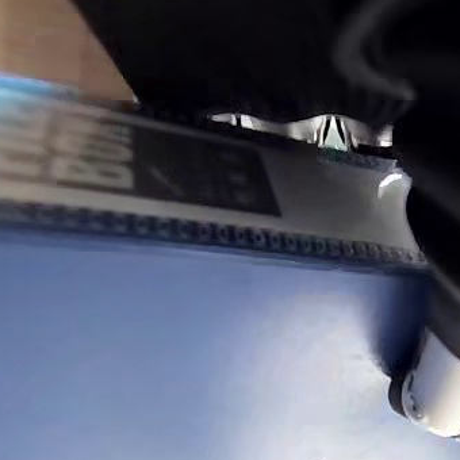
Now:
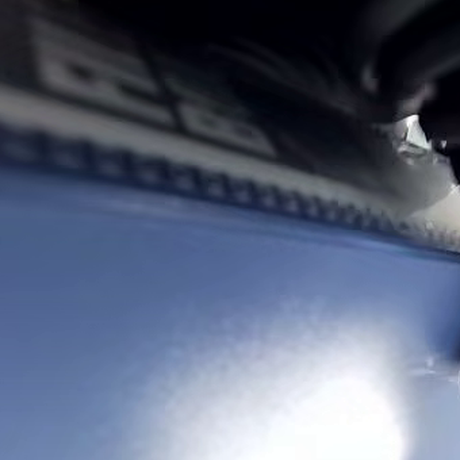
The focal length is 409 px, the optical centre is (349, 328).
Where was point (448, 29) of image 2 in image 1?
on the gripper
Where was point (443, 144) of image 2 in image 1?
on the gripper
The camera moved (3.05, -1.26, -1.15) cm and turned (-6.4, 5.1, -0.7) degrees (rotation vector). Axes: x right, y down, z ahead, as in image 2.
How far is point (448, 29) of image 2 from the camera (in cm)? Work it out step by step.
Match in image 1: it moves with the camera, so can't triangulate
Depth ≈ 4.8 cm
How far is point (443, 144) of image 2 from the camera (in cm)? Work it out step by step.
Match in image 1: it moves with the camera, so can't triangulate
Depth ≈ 6.4 cm
